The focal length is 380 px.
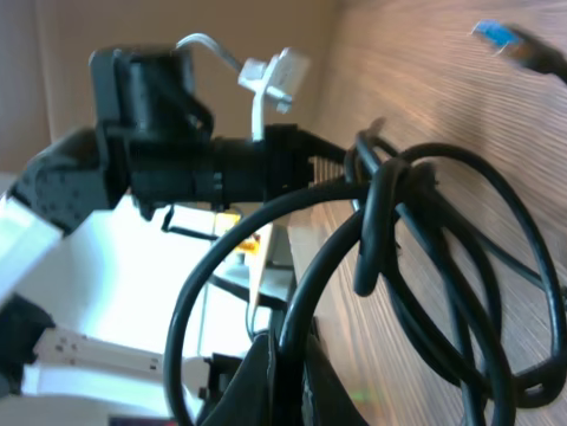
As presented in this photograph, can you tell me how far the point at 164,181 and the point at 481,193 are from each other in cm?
23.1

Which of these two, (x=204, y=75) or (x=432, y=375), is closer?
(x=432, y=375)

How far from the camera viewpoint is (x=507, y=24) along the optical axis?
0.251 metres

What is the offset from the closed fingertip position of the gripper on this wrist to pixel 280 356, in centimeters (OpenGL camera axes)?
(-0.2, 0.3, 1.1)

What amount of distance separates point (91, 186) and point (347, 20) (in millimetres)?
570

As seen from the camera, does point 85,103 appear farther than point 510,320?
Yes

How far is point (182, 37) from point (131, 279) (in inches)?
96.38

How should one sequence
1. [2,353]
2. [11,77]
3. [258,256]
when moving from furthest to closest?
1. [258,256]
2. [11,77]
3. [2,353]

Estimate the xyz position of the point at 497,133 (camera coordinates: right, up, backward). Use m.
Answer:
(0.140, 0.052, -0.246)

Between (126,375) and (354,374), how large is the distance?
25.3 cm

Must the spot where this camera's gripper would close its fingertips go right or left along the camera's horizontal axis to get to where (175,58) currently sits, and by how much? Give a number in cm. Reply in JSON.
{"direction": "left", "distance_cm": 7.8}

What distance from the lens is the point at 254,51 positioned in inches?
31.68

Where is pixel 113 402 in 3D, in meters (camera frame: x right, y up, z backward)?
(-0.186, -0.209, -0.421)

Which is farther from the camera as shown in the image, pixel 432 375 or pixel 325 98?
pixel 325 98

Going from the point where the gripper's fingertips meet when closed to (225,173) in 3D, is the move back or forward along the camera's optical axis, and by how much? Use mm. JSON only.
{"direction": "forward", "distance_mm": 205}

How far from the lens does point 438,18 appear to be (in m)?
0.347

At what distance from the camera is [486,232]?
0.802ft

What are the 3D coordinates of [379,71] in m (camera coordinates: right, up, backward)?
(0.121, 0.177, -0.478)

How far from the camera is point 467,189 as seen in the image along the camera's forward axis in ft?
0.886

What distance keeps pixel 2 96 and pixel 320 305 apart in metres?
0.812

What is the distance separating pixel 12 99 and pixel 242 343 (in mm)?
2558

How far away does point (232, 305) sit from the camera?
2913 millimetres

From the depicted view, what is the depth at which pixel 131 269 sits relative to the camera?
2.859 m

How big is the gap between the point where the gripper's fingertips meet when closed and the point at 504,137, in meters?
0.217

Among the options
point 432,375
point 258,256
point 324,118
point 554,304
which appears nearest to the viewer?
point 554,304

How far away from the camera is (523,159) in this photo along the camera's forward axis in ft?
0.726

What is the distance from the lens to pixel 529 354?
0.199 meters
